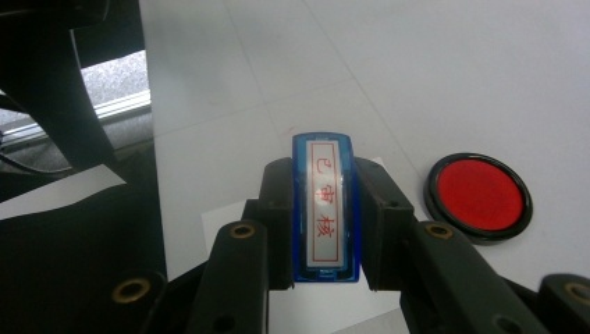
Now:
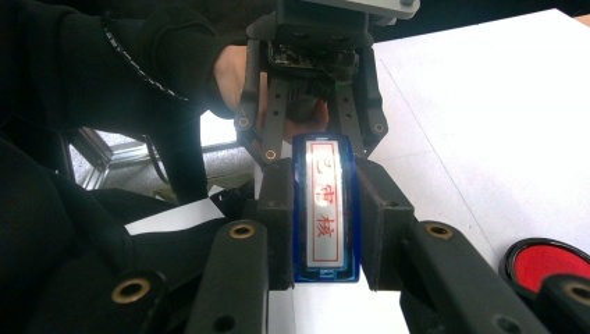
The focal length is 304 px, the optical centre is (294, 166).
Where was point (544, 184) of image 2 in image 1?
[461, 100]
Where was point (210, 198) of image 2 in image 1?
[109, 164]
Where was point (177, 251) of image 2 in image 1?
[60, 232]
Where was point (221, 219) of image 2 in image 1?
[124, 185]
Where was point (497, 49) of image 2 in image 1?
out of view
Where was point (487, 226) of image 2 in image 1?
[410, 149]
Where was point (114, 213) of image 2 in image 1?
out of view
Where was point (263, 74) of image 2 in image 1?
out of view
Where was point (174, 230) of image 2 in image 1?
[56, 208]
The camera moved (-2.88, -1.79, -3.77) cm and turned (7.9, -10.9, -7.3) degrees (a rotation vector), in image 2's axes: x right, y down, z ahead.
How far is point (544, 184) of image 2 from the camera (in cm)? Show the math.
Same point in image 1: (461, 100)
Lens distortion: small
With the camera's turn undone = (461, 100) rotated by (-7.9, 10.9, 7.3) degrees = (548, 165)
Parallax in y = 165 − 184 = -19 px
Pixels from centre = 165 − 166 = -1 px
Depth = (focal length × move down − pixels from centre × move ahead) / parallax = (304 × (-1.79) − (-1) × (-3.77)) / (-19) = (-544.16 − 3.77) / (-19) = -547.93 / (-19) = 28.8 cm
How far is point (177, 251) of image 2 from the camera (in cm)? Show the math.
Same point in image 1: (60, 232)
Lens distortion: small
With the camera's turn undone = (60, 232) rotated by (-7.9, 10.9, 7.3) degrees = (128, 242)
Parallax in x = 128 − 177 = -49 px
Pixels from centre = 128 − 294 = -166 px
Depth = (focal length × move right − pixels from centre × move ahead) / parallax = (304 × (-2.88) − (-166) × (-3.77)) / (-49) = (-875.52 − 625.82) / (-49) = -1501.34 / (-49) = 30.6 cm
